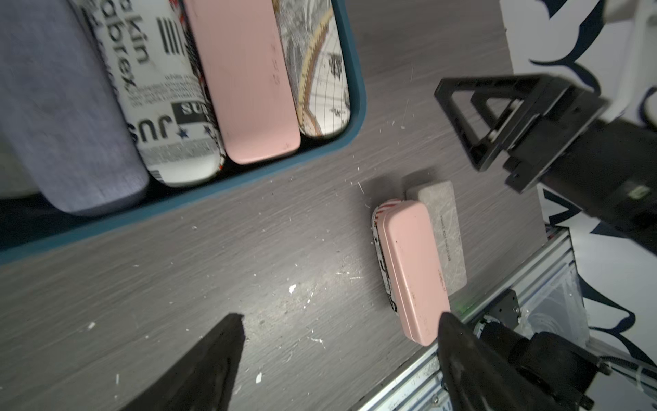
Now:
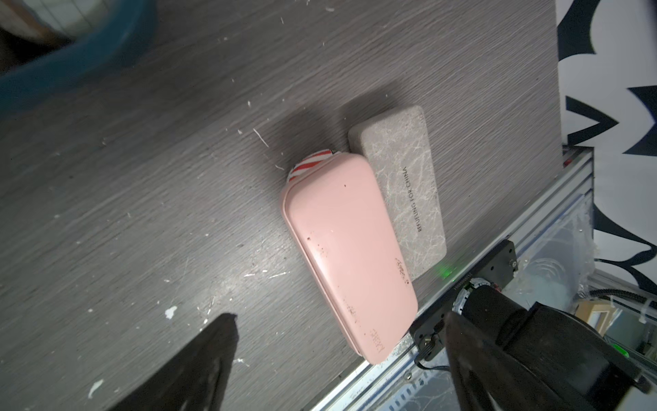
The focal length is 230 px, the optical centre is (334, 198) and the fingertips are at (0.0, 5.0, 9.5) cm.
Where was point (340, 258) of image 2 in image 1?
[410, 259]
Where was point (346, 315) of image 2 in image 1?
[409, 298]
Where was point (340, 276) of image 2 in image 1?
[409, 270]
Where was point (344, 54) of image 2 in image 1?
[407, 149]
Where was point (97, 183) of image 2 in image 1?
[282, 199]
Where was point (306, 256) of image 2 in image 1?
[390, 254]
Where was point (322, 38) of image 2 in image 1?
[398, 140]
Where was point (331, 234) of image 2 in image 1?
[406, 243]
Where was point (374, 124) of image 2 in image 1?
[426, 187]
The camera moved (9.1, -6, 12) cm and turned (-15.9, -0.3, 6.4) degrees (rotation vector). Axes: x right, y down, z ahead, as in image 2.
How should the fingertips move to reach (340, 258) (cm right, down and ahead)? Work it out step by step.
In image 1: (410, 259)
Lens distortion: small
Corrected for the turn = (410, 259) rotated by (15.9, 0.3, -6.4) degrees = (412, 185)
Shift in y = 185 − 258 = -73 px
Pixels from centre = 185 − 198 = -13 px
Depth = (focal length × move down − pixels from centre × move ahead) ÷ shift = (230 × (-6) − (-13) × 12) ÷ (-73) = (-1380 − (-156)) ÷ (-73) = -1224 ÷ (-73) = 16.8 cm
Right of the camera ≈ 0.5 cm
Down from the camera ≈ 4.1 cm
From the fingertips = (right, down, depth) − fingertips = (0.5, 4.1, 16.8) − (0.0, 5.0, 9.5) = (0.5, -0.9, 7.3) cm
Is that point where the fingertips would close? no
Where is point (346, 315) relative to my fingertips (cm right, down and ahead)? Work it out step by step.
In image 1: (409, 298)
Lens distortion: small
Corrected for the turn = (409, 298) rotated by (15.9, 0.3, -6.4) degrees = (412, 221)
Shift in y = 221 − 315 = -94 px
Pixels from centre = 221 − 198 = 23 px
Depth = (focal length × move down − pixels from centre × move ahead) ÷ shift = (230 × (-6) − 23 × 12) ÷ (-94) = (-1380 − 276) ÷ (-94) = -1656 ÷ (-94) = 17.6 cm
Right of the camera ≈ 0.9 cm
Down from the camera ≈ 8.5 cm
From the fingertips = (right, down, depth) − fingertips = (0.9, 8.5, 17.6) − (0.0, 5.0, 9.5) = (0.9, 3.5, 8.1) cm
Is that point where the fingertips would close? no
